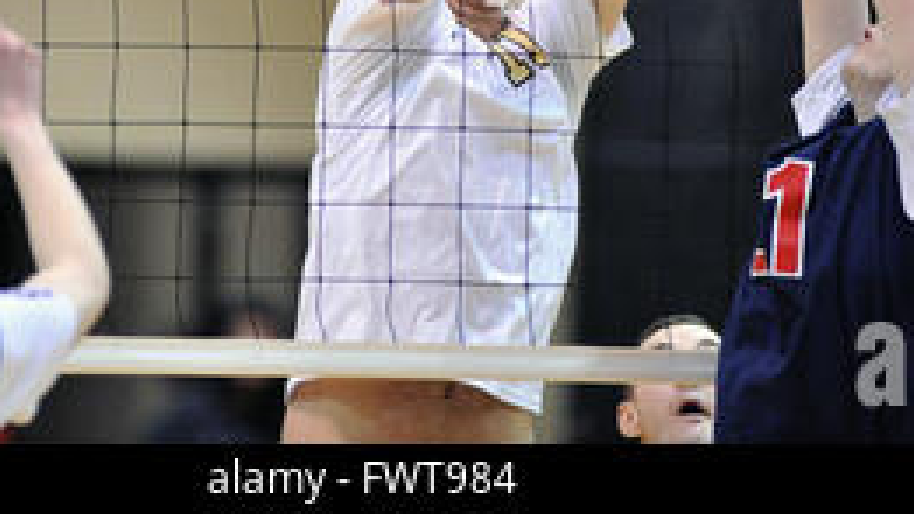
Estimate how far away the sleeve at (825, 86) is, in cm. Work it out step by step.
Edges: (792, 109), (852, 49)
True size ≈ 16.3 cm
Size in pixels = √((852 - 792)² + (109 - 49)²) = 85 px
Focal length ≈ 4510 px
Distance from the camera = focal length × true size / size in pixels = 4510 × 16.3 / 85 = 864.9 cm
